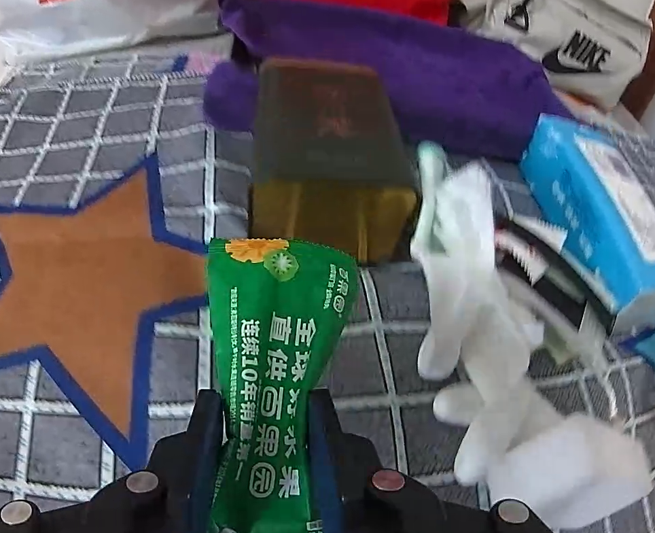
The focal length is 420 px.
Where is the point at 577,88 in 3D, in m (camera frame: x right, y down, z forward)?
(0.364, -0.254, 0.479)

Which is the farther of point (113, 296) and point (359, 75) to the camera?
point (359, 75)

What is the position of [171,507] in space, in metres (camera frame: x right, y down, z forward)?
(-0.029, 0.046, 0.066)

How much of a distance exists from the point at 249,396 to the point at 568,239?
26.0 cm

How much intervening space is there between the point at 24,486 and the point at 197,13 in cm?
40.8

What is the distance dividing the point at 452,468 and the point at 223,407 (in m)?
0.123

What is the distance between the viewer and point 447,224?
186mm

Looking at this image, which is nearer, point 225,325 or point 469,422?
point 225,325

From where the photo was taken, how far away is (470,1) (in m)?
0.424

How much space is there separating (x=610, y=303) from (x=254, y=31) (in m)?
0.366

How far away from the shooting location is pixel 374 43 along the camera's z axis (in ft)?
1.345

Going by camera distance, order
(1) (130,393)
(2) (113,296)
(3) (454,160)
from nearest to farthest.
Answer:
(1) (130,393) → (2) (113,296) → (3) (454,160)

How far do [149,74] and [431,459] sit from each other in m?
0.356

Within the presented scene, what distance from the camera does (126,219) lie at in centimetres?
22.0

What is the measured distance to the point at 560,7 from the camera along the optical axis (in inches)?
15.60

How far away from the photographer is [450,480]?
17.0cm

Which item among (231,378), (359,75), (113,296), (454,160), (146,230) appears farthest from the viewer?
(454,160)

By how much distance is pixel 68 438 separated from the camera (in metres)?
0.146

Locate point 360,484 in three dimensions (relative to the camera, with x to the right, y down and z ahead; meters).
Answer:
(0.008, 0.044, 0.077)

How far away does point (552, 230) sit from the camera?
24.2 cm

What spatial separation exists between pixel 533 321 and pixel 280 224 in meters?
0.140

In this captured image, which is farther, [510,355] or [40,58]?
[40,58]

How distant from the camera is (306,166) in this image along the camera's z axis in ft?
0.596
